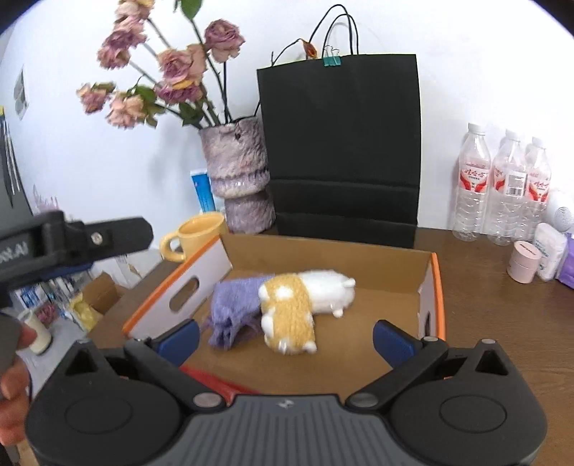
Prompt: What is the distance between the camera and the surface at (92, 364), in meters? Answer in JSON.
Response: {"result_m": 0.064}

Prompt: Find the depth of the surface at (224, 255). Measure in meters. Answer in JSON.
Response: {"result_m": 0.439}

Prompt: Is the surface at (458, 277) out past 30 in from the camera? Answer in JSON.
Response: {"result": false}

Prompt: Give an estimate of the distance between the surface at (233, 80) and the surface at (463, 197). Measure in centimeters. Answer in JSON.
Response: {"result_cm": 52.3}

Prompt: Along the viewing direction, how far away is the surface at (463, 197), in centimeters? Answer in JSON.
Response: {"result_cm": 40.0}

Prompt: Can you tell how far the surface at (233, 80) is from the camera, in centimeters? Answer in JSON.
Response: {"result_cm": 47.8}

